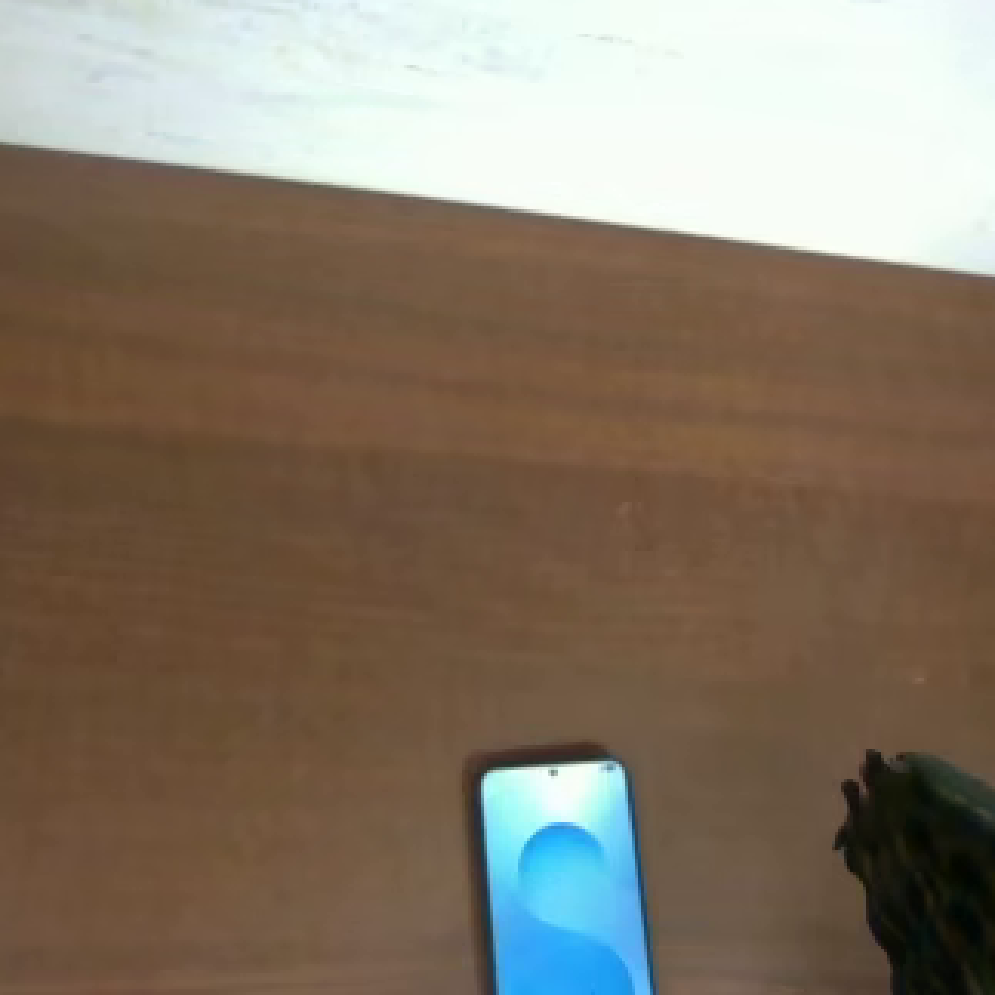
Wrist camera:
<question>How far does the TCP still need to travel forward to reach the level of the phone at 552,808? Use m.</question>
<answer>approx. 0.277 m</answer>
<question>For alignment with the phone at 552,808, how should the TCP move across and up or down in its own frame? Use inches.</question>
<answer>2.6 in to the right, 11.4 in down</answer>
